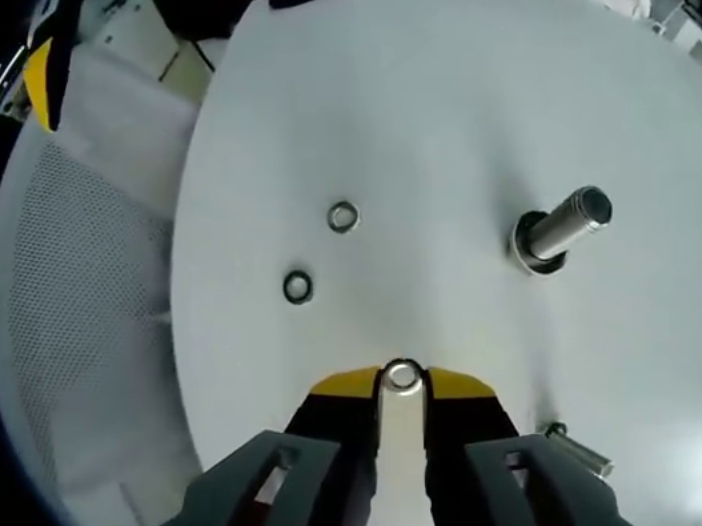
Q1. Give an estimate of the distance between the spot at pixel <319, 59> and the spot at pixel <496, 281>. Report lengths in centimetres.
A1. Roughly 22.2 centimetres in a straight line.

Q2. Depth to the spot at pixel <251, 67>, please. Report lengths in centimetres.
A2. 21.1 centimetres from the camera.

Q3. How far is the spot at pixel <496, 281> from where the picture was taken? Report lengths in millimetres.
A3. About 136 millimetres.

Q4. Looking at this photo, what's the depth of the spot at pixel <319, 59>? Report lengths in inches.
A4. Approximately 7.7 inches.

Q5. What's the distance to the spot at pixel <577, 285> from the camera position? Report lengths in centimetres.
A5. Roughly 12.5 centimetres from the viewpoint.

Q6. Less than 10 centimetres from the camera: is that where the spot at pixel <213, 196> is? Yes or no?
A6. No.

